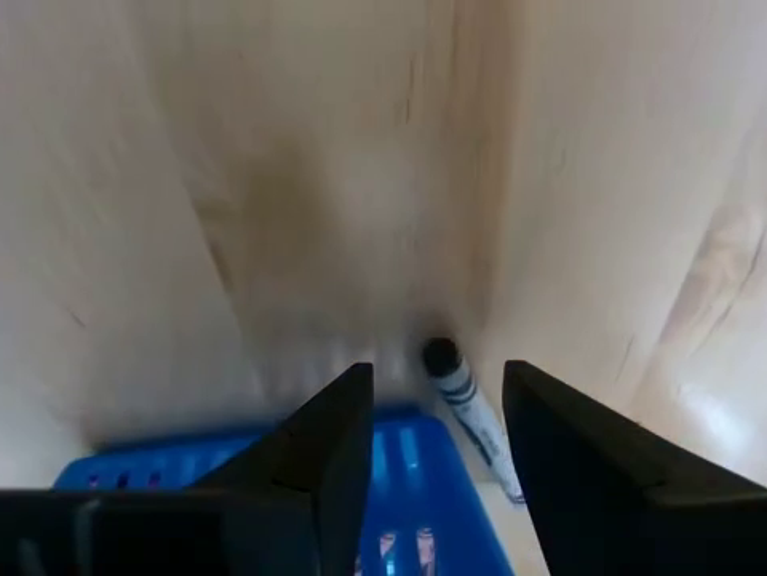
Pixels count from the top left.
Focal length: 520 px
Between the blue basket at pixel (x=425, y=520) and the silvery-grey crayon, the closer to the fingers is the silvery-grey crayon.
